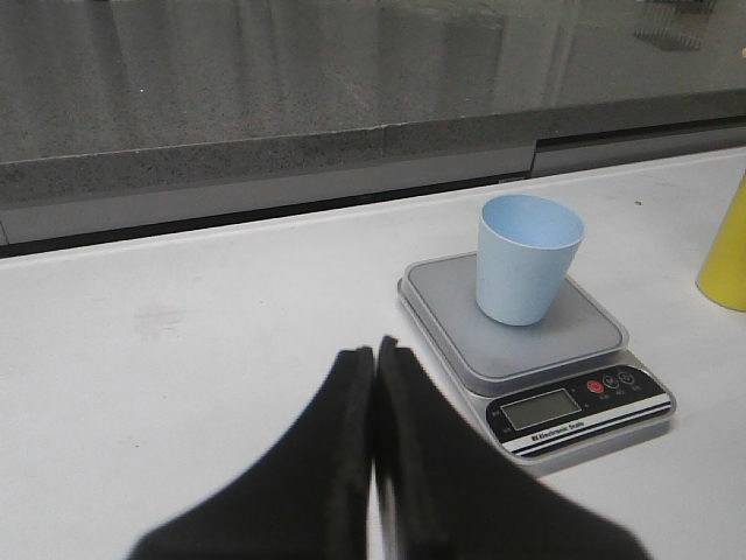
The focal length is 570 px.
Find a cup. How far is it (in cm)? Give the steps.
Pixel: (529, 233)
Endpoints: (517, 325), (536, 197)
Size in pixels = sqrt((536 - 517)^2 + (325 - 197)^2) = 129 px
Physical size ≈ 10.2 cm
Depth = focal length * physical size / size in pixels = 570 * 10.2 / 129 = 45.1 cm
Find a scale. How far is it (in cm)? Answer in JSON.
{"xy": [557, 393], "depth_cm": 41.4}
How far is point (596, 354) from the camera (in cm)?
43.0
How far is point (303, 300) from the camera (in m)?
0.52
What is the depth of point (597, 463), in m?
0.39
